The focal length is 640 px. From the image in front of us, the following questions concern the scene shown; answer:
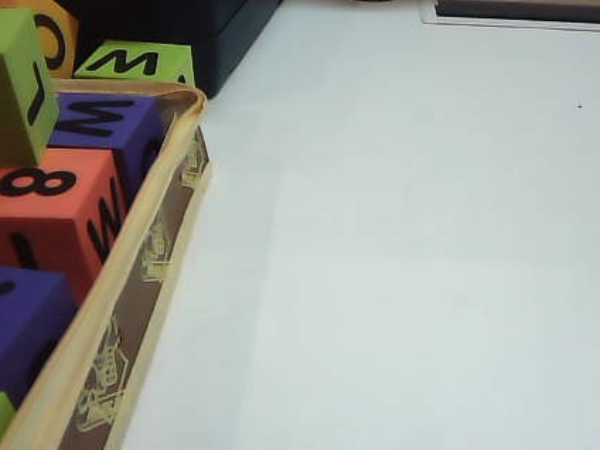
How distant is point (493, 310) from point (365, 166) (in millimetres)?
132

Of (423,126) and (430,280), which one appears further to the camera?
(423,126)

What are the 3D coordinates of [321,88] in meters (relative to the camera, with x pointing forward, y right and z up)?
(0.471, 0.016, 0.100)

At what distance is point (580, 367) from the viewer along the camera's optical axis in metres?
0.26

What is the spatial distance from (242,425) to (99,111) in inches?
6.76

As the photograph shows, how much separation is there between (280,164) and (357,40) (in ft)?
0.68

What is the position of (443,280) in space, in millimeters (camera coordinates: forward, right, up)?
(305, 69, -27)

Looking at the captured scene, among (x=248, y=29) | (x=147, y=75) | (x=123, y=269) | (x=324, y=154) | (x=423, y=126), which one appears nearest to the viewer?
(x=123, y=269)

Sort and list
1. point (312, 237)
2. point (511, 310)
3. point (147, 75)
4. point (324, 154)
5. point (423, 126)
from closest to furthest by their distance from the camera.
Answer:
point (511, 310)
point (312, 237)
point (147, 75)
point (324, 154)
point (423, 126)

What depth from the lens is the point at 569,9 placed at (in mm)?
615

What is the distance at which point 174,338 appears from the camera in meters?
0.28

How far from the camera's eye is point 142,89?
1.154 feet

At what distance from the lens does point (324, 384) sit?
25.6 cm

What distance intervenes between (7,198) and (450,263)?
19.9 cm

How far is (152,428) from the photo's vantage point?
0.792 ft

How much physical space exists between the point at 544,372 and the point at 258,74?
1.045 feet

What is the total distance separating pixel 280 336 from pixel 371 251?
0.07 meters

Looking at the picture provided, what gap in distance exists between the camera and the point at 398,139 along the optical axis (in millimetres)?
412

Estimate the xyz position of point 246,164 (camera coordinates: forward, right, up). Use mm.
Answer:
(388, -32, 36)

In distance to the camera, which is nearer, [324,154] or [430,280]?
[430,280]

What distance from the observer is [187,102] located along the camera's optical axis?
349mm

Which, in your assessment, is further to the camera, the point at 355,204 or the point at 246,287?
the point at 355,204

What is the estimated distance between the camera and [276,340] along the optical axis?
27.6 centimetres
